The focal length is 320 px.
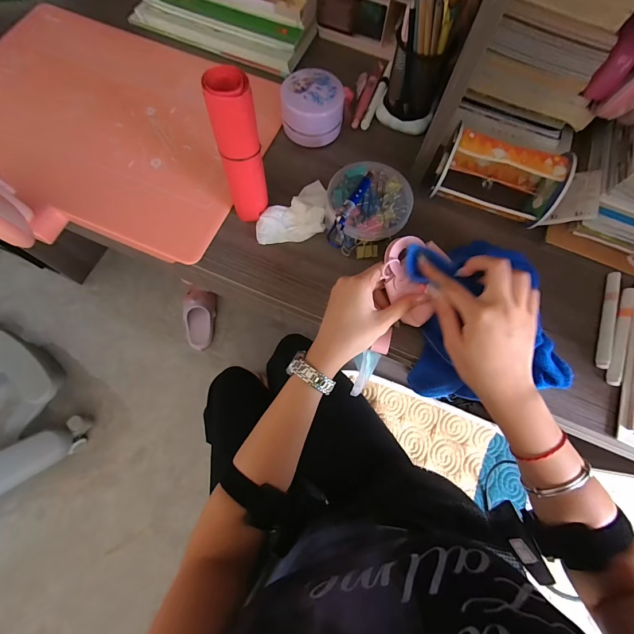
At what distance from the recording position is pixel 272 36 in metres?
0.486

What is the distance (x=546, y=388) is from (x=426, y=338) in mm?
139

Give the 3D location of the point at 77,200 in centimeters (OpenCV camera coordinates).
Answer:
(-31.2, -15.2, 41.7)

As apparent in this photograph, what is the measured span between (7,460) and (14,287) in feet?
1.949

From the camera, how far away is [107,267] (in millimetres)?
1153

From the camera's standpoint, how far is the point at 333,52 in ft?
1.697

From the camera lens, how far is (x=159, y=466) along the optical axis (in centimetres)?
102.7

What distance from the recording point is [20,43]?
502 millimetres

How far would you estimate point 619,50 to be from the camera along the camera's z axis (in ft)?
1.136

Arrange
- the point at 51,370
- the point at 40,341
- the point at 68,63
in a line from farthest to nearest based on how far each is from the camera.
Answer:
the point at 40,341, the point at 51,370, the point at 68,63

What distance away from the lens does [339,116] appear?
437 mm

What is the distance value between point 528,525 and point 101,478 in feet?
3.873

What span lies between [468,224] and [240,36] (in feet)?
1.479

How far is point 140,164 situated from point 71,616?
1.239m

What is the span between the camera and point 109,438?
1044mm

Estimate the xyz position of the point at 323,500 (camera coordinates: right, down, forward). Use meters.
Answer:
(0.009, 0.261, 0.456)

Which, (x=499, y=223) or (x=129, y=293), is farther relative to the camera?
(x=129, y=293)

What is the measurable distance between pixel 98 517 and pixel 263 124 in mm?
1183

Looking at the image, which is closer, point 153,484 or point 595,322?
point 595,322

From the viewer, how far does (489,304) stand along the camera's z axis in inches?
11.72

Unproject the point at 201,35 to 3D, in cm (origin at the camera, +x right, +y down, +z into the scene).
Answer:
(-18.1, -44.2, 50.2)

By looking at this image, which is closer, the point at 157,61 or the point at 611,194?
the point at 611,194

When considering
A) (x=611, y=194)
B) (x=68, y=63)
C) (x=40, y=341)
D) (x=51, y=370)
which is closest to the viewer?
(x=611, y=194)
